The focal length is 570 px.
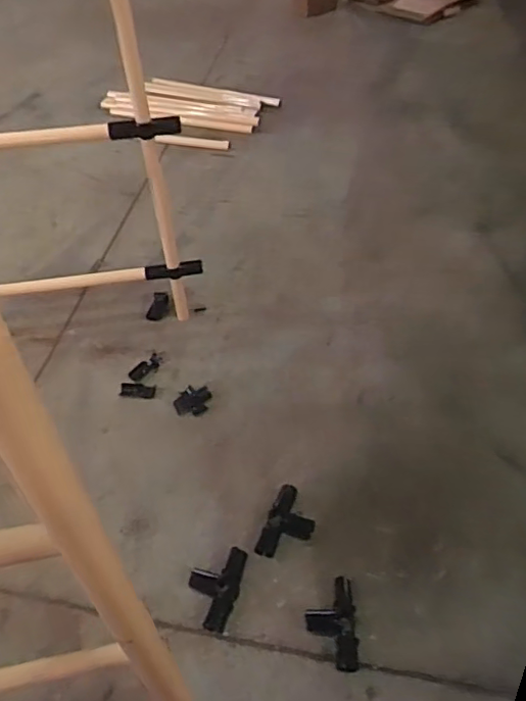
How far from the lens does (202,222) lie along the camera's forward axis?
1687 mm

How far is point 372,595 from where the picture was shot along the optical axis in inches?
39.54

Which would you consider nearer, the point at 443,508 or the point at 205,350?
the point at 443,508

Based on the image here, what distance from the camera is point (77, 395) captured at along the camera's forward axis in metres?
1.247

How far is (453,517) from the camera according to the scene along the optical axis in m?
1.142

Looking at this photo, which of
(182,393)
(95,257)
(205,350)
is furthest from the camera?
(95,257)

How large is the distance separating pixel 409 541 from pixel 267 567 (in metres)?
0.284

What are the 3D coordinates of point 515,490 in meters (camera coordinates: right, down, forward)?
(0.486, 0.270, 1.106)

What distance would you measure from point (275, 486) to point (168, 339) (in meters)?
0.520

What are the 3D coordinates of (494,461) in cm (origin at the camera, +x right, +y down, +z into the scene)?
(44.6, 21.4, 110.5)

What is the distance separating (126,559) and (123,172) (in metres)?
1.457

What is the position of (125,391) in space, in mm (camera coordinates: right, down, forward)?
(-306, 91, 1279)

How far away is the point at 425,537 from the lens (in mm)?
1110

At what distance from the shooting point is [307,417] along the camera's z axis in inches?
47.22

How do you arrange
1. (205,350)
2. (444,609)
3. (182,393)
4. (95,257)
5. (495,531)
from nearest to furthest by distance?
(444,609) < (495,531) < (182,393) < (205,350) < (95,257)

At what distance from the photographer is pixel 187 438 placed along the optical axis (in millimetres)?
1204

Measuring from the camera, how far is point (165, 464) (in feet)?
3.810

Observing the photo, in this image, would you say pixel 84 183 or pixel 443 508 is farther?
pixel 84 183

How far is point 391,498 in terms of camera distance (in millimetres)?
1161

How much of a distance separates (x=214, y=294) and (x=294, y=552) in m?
0.688

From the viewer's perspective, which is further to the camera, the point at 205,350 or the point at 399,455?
the point at 205,350

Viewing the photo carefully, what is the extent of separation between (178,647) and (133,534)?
8.15 inches

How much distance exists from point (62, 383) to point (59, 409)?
7.9cm
